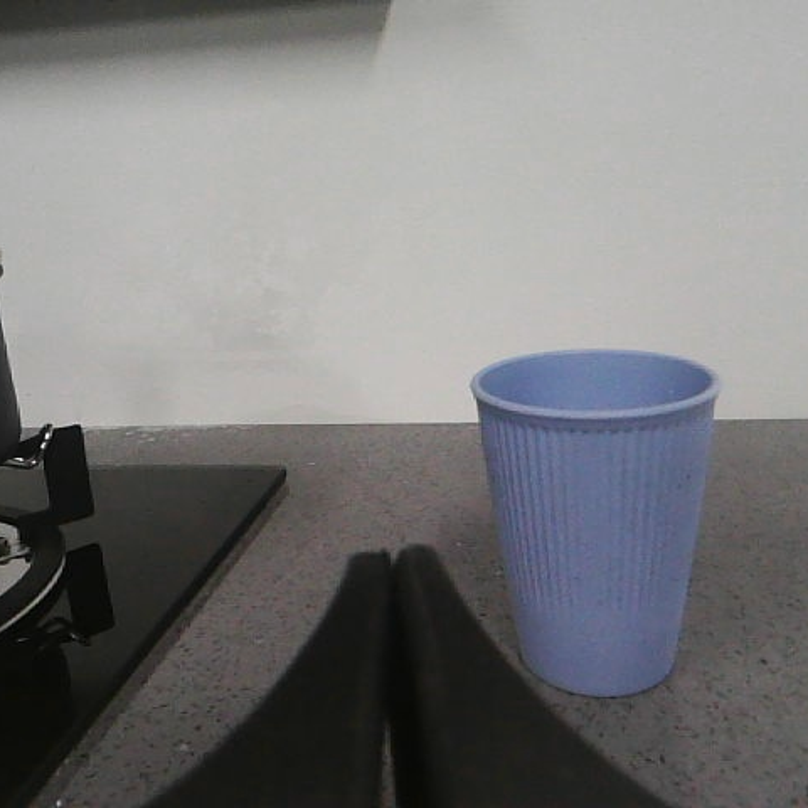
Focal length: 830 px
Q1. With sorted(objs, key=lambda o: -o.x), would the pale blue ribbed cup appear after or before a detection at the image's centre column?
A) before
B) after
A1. A

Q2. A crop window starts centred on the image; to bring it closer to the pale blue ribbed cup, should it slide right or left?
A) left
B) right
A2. B

